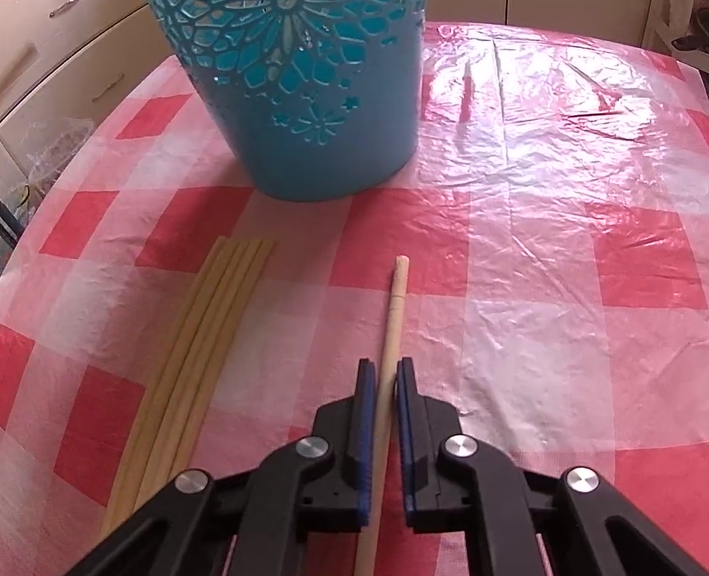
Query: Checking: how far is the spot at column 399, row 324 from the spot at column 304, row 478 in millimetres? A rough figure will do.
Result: about 75mm
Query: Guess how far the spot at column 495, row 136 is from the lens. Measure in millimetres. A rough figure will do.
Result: about 186mm
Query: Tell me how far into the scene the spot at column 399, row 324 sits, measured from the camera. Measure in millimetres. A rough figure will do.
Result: about 137mm
